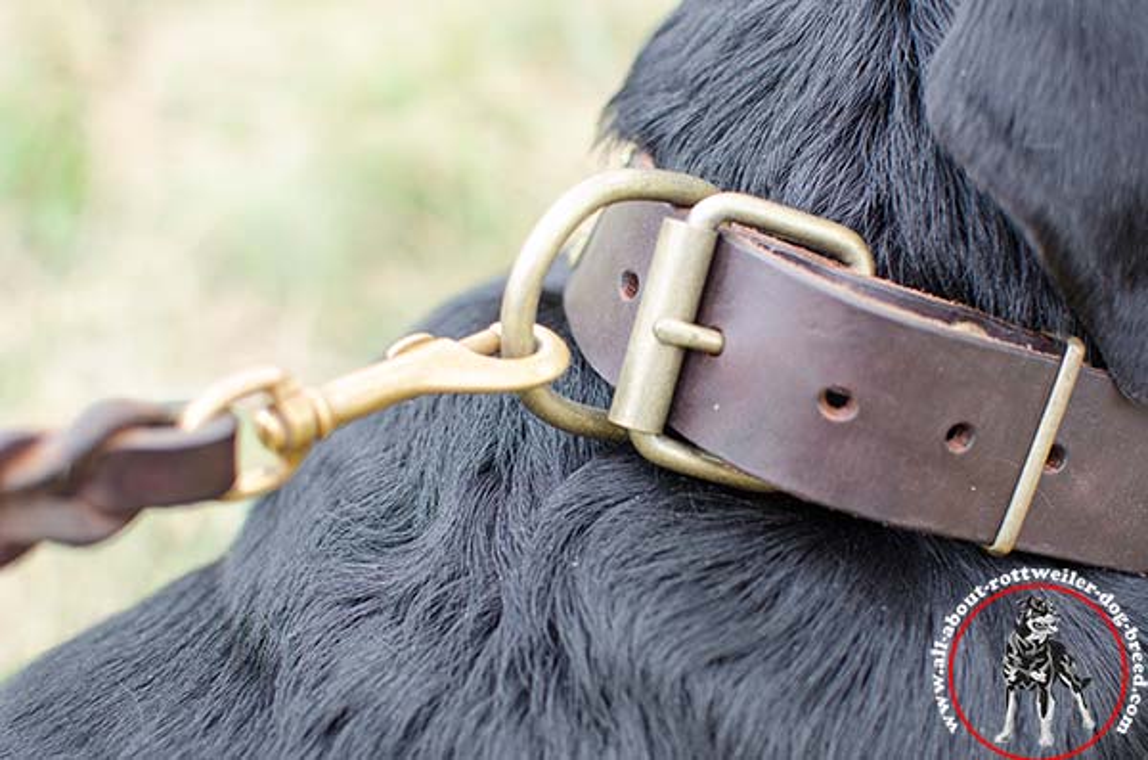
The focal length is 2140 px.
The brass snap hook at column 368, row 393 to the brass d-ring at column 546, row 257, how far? Straight-line distance, the brass snap hook at column 368, row 393 to the brass d-ring at column 546, row 257: 45 mm.
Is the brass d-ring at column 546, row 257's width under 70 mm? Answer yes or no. yes
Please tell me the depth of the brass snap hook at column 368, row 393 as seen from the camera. Along the camera's viewing axis, the brass snap hook at column 368, row 393 is 380 mm out.
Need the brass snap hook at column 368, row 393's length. From one end to the other, the brass snap hook at column 368, row 393 is roughly 69 mm.
